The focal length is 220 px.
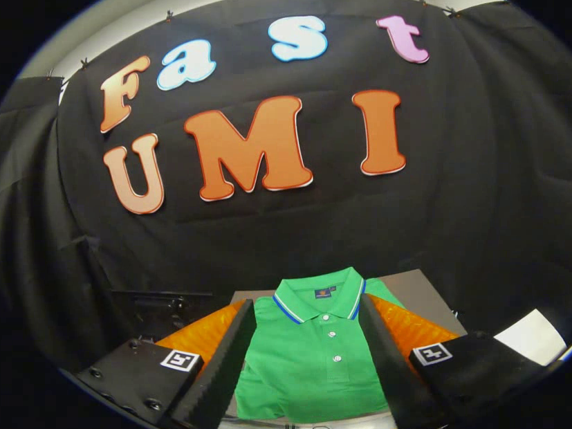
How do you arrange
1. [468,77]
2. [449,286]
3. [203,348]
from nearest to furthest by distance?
[203,348]
[468,77]
[449,286]

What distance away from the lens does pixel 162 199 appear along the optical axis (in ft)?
2.252

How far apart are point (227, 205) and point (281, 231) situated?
19.6 centimetres

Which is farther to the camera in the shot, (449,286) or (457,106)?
(449,286)

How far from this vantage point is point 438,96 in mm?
522

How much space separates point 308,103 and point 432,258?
80.5 centimetres

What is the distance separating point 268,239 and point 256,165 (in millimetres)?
274

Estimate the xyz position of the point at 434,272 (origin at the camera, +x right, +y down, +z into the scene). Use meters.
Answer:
(0.623, 0.295, 0.768)

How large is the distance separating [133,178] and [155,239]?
10.67 inches

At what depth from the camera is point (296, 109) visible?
1.871ft

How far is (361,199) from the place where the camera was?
667 millimetres

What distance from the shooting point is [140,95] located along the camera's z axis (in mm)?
551

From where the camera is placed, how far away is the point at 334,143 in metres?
0.607

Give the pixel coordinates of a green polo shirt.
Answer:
[310, 360]

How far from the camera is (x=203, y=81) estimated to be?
0.546 metres

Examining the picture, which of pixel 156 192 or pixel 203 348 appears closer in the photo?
pixel 203 348

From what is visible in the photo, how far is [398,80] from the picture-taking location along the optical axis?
51.8cm

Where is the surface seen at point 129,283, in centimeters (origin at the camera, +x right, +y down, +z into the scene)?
(-72.3, 36.7, 77.8)
